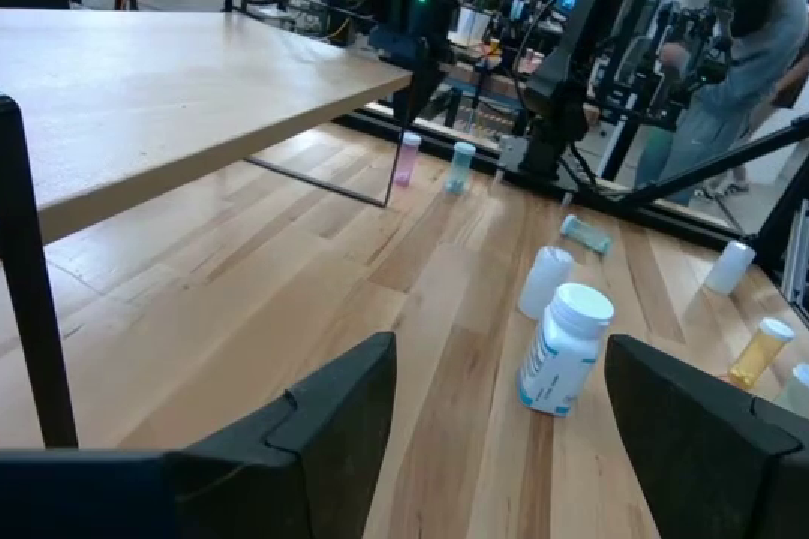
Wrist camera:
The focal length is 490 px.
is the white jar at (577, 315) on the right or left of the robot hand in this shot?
Right.
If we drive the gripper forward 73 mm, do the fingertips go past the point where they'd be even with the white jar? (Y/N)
N.
